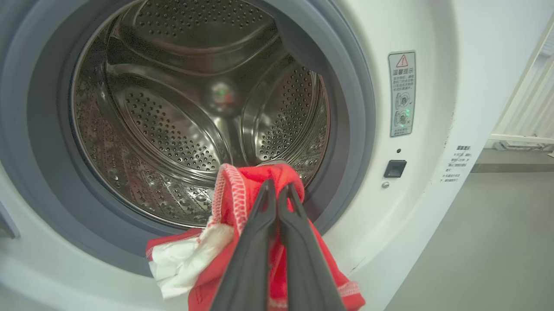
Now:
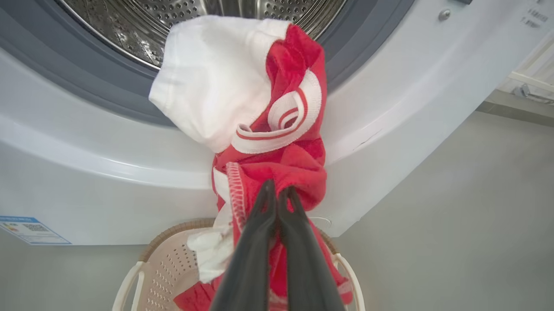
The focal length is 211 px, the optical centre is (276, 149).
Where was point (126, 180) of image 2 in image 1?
out of view
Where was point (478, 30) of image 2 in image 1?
[414, 189]
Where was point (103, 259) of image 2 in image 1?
out of view
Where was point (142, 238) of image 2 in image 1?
out of view
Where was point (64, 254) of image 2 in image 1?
out of view
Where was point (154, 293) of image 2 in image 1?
out of view
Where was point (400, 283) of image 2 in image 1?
out of view
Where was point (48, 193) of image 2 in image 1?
out of view
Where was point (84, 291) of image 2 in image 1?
out of view
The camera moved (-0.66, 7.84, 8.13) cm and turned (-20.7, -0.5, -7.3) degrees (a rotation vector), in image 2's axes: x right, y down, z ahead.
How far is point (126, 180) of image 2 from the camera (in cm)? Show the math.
In image 1: out of view, so can't triangulate
Depth ≈ 24.8 cm
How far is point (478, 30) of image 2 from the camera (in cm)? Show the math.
In image 1: (414, 189)
Lens distortion: too large to triangulate
Depth ≈ 16.6 cm
